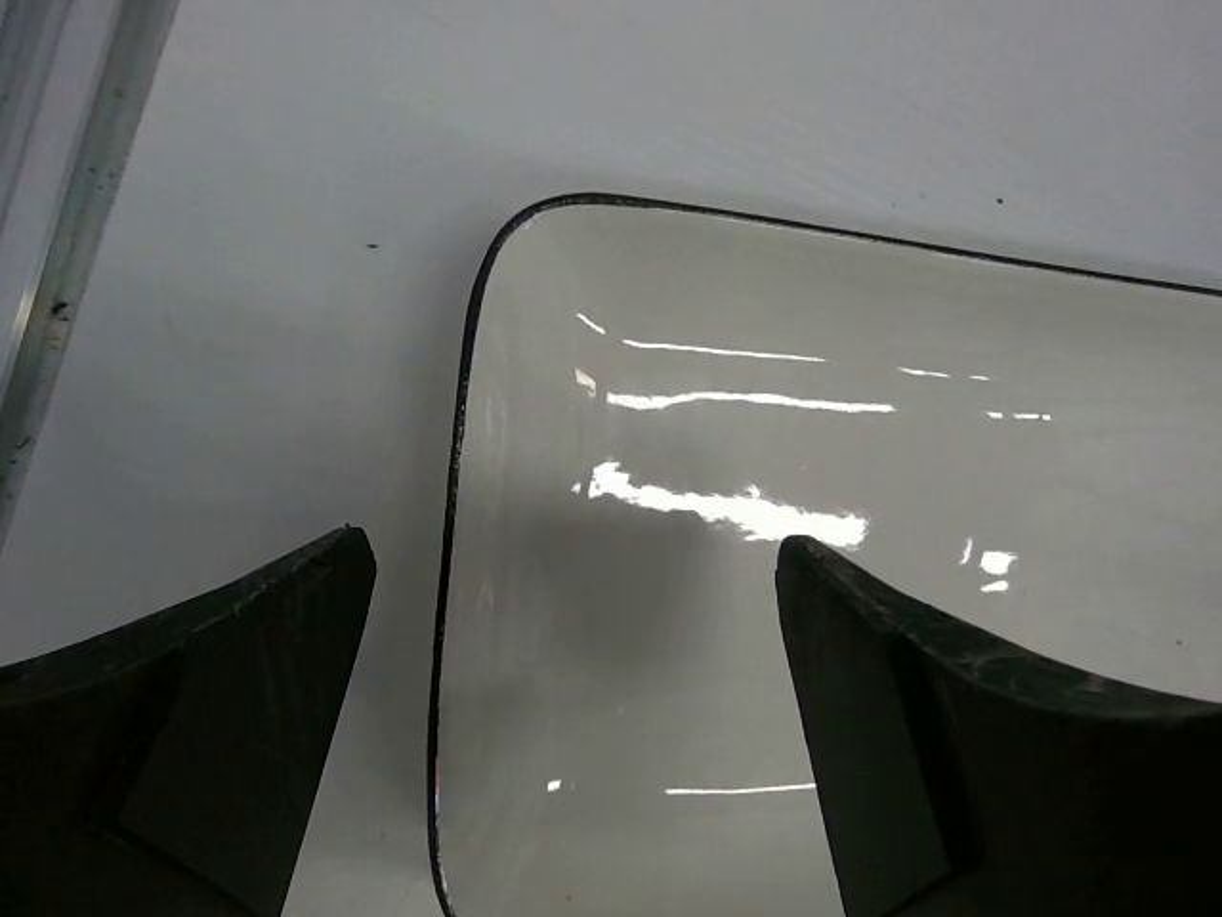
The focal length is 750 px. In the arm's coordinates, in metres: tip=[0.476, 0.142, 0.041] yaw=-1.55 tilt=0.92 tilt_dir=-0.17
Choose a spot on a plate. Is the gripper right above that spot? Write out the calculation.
Plate: at (697, 386)
Going straight down, the gripper lands at: (545, 538)
Gap right in the image ≈ 0.037 m
Gap up in the image ≈ 0.036 m
Image right, in the arm's axes = (cos(yaw), sin(yaw)) = (cos(-1.55), sin(-1.55)) = (0.021, -1.000)
Image up, in the arm's axes = (-sin(yaw), cos(yaw)) = (1.000, 0.021)
Move = gap right × image right + gap up × image up = 0.037 × (0.021, -1.000) + 0.036 × (1.000, 0.021) = (0.037, -0.036) m
Goal = tip + move = (0.476, 0.142) + (0.037, -0.036) = (0.513, 0.106) m
Distance to move = √(0.037² + (-0.036)²) = 0.052 m
Lined up (within 0.02 m)? 0.052 ≥ 0.02, so no
